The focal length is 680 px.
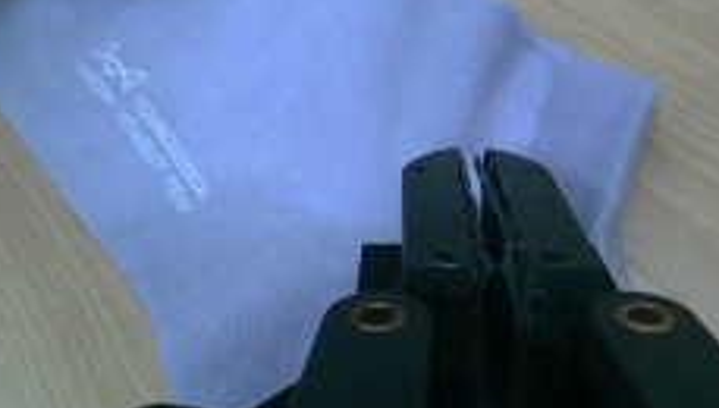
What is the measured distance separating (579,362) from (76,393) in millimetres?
91

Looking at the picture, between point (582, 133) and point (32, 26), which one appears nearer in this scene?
point (582, 133)

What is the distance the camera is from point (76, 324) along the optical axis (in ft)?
0.43

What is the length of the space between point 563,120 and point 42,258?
3.99 inches

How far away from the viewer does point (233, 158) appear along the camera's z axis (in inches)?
4.69

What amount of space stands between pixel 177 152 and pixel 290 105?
0.072ft

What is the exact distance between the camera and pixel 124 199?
138 millimetres

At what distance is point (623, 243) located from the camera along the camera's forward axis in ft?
0.37

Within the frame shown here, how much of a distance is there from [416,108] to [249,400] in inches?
1.96

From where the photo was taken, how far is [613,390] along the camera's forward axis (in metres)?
0.06

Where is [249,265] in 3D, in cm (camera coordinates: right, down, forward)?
(-1.6, 0.9, 10.2)

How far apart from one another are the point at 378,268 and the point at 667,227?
58 millimetres

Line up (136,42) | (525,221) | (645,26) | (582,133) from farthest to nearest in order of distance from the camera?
(136,42) > (645,26) > (582,133) > (525,221)

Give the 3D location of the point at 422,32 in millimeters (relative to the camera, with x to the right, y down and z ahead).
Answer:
(11, -30, 118)

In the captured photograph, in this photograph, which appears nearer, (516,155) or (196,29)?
(516,155)

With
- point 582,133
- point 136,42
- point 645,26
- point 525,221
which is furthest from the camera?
point 136,42

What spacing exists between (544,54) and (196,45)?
0.07 m

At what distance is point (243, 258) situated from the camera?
0.341 feet

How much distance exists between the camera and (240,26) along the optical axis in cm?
14.5

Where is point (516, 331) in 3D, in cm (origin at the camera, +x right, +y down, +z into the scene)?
(1.7, 1.4, 7.5)

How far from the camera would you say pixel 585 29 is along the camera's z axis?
0.13 m

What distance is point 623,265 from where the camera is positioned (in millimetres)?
111
